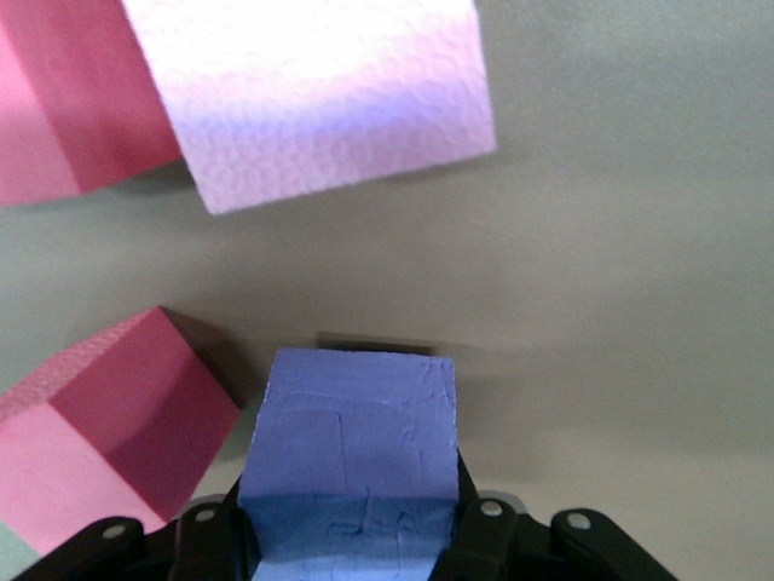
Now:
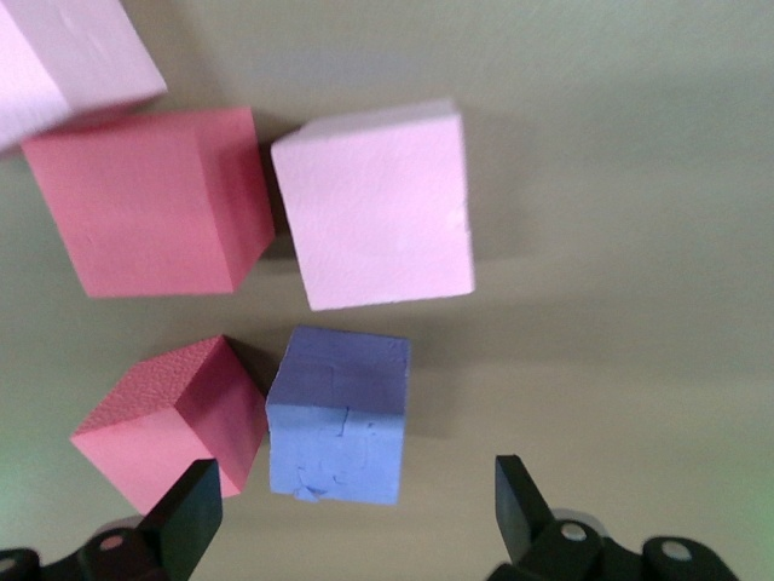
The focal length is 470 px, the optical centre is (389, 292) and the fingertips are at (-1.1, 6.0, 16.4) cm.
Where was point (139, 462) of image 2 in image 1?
[23, 486]
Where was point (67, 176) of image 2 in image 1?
out of view
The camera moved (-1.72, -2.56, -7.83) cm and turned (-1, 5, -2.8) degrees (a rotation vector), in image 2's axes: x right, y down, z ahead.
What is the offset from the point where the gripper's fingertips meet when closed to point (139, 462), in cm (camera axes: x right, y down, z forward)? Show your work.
Same point in image 1: (23, 486)
Lens distortion: small
With the camera's turn undone = (23, 486) rotated by (1, -5, 2.8) degrees = (-55, 471)
Disparity in x = -55 - 139 = -194 px
Pixels from centre = -55 - 389 = -444 px
Depth = (focal length * move right - pixels from centre * move ahead) / disparity = (470 * (-1.72) - (-444) * (-7.83)) / (-194) = (-808.4 - 3476.52) / (-194) = -4284.92 / (-194) = 22.1 cm
Right of the camera ~ -11.9 cm
Down from the camera ~ 8.1 cm
Offset = (right, down, depth) - fingertips = (-11.9, 8.1, 22.1) - (-1.1, 6.0, 16.4) = (-10.8, 2.1, 5.7) cm
If I closed now, would that point be between the fingertips? no
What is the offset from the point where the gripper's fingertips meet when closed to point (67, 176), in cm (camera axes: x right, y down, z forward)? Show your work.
Same point in image 1: out of view, so can't triangulate
Depth by eye ~ 15.3 cm
Right of the camera ~ -10.7 cm
Down from the camera ~ -3.8 cm
Offset = (right, down, depth) - fingertips = (-10.7, -3.8, 15.3) - (-1.1, 6.0, 16.4) = (-9.6, -9.8, -1.1) cm
If I closed now, would that point be between the fingertips? no
